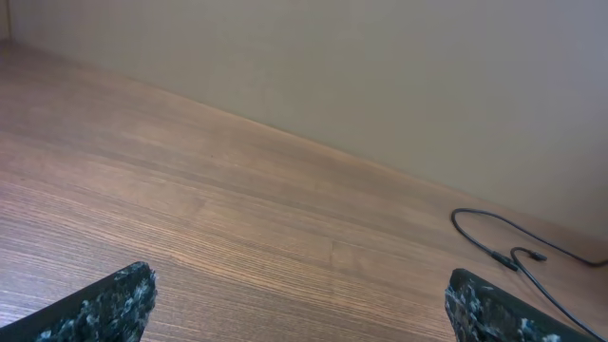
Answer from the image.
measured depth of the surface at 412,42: 53.7 cm
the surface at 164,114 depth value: 51.7 cm
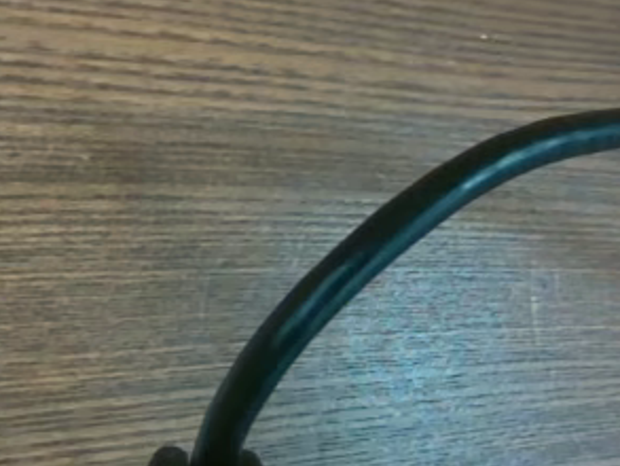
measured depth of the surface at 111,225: 12.4 cm
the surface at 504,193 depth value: 17.2 cm
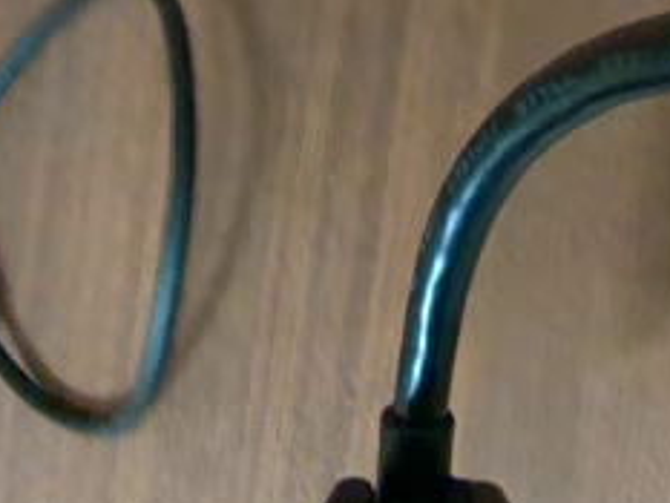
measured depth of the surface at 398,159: 17.6 cm
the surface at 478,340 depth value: 16.1 cm
